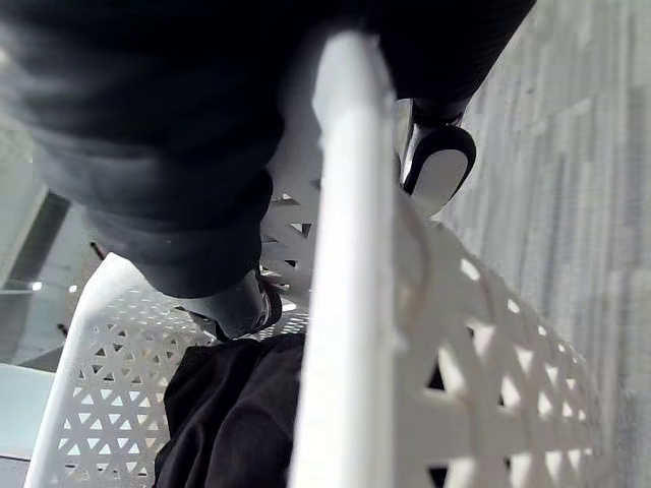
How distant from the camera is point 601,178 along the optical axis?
26.63 inches

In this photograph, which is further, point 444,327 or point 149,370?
point 149,370

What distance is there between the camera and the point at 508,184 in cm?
89.3

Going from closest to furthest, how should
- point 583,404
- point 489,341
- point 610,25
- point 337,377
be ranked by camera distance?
point 337,377, point 489,341, point 583,404, point 610,25

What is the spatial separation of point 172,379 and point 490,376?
0.217 m

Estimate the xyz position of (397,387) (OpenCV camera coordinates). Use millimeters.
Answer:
(12, 21, 49)

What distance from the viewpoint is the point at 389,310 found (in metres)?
0.048

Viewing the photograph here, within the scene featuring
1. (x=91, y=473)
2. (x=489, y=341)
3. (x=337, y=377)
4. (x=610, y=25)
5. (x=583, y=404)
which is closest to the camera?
(x=337, y=377)

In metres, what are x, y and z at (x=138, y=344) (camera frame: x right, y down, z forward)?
(-0.125, 0.061, 0.212)

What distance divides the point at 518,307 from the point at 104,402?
0.782 ft

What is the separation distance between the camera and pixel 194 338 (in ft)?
0.769

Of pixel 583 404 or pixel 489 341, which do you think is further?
pixel 583 404

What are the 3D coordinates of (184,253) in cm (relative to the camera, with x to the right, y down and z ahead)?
(-2.9, 0.0, 6.6)

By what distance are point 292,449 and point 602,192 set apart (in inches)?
33.49

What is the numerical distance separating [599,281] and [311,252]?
30.41 inches

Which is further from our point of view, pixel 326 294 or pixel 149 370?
pixel 149 370

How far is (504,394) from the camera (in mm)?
78

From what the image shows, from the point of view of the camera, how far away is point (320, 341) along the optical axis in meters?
0.046

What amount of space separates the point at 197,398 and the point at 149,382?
40 mm

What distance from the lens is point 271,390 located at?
0.506ft

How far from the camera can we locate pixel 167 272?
72mm

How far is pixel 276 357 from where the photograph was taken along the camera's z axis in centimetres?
18.3

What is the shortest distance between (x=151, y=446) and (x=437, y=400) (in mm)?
229
